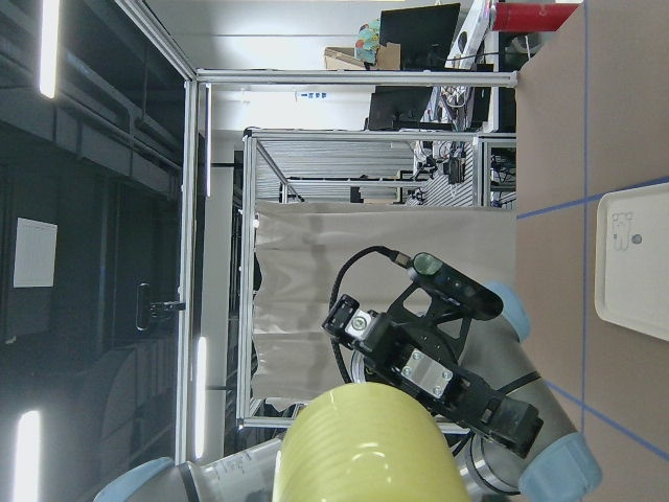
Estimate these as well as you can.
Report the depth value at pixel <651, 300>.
I'd say 0.728 metres.

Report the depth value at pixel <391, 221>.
I'd say 1.894 metres.

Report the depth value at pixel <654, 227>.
I'd say 0.723 metres.

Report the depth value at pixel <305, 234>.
I'd say 1.921 metres.

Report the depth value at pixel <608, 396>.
I'd say 0.848 metres.

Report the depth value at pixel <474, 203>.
I'd say 1.960 metres.

